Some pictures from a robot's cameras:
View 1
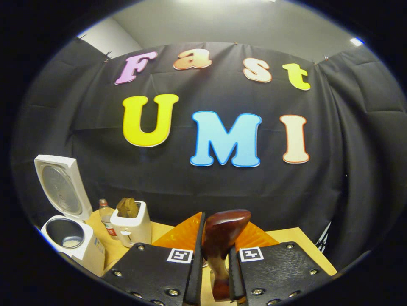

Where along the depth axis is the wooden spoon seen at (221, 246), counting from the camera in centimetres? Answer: 6.4 centimeters
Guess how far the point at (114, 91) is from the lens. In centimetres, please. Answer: 66.4 centimeters
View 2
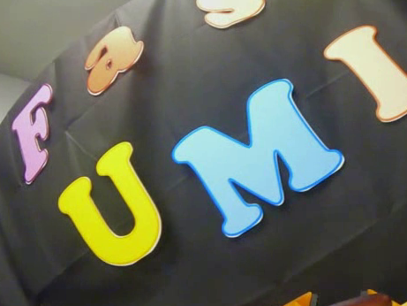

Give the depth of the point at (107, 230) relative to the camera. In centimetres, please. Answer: 78.1 centimeters
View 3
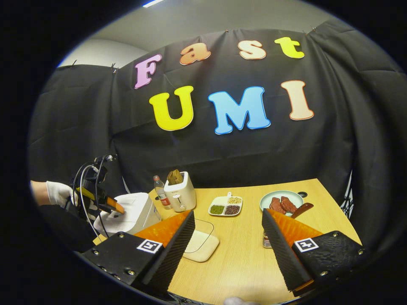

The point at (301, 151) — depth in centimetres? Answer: 69.3 centimeters
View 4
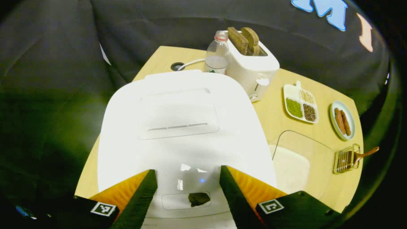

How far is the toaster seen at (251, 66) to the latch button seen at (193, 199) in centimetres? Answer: 34.1 centimeters
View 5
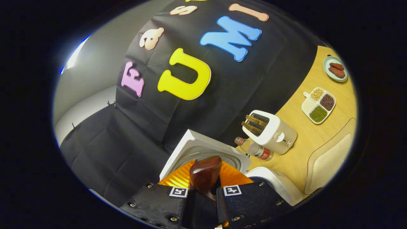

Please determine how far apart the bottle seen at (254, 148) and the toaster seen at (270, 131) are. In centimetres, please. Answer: 10.9 centimeters
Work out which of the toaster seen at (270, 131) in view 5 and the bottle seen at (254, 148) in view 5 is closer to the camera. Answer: the toaster
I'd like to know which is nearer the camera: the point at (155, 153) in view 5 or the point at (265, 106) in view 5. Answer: the point at (265, 106) in view 5
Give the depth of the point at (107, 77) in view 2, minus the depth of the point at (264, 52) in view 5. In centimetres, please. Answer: 48.5 centimeters
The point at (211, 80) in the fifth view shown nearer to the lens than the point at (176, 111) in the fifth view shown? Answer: yes
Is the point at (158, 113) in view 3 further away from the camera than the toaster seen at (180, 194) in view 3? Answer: yes
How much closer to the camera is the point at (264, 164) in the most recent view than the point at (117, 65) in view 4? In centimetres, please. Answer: 35.0 centimeters
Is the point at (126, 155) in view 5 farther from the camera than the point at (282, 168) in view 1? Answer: yes
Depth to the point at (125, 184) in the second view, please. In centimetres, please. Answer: 77.4 centimeters
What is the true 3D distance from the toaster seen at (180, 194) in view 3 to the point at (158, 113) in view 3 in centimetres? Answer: 62.3 centimeters
